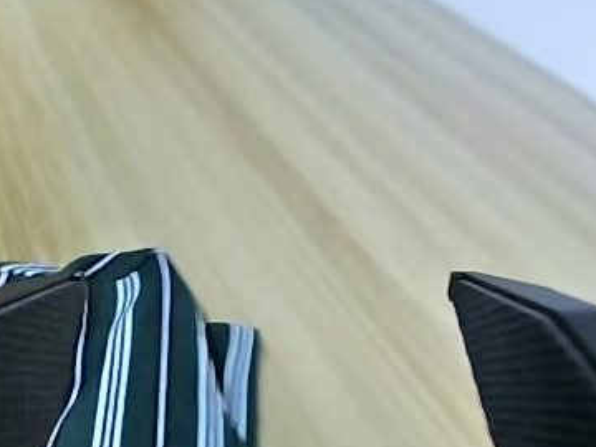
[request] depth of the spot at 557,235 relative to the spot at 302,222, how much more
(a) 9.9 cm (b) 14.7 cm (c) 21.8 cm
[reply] (a)
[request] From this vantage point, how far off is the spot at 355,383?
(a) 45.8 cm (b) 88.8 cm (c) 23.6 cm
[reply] (c)
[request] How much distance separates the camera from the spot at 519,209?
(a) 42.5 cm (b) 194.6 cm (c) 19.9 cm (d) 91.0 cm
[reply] (a)
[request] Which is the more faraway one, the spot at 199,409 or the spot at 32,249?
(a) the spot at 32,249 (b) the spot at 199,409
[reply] (a)
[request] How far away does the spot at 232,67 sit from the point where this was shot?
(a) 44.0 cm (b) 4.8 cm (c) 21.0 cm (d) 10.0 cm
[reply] (a)
